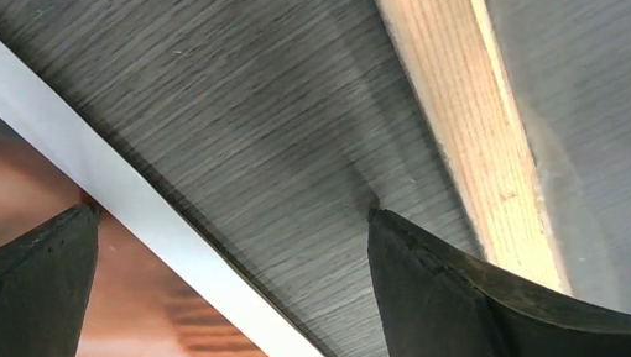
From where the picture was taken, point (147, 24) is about 12 cm away.
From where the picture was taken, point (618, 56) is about 13 cm away.
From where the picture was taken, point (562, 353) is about 7 cm away.
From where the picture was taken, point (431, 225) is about 16 cm away.
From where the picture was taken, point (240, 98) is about 13 cm away.
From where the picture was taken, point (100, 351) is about 18 cm away.
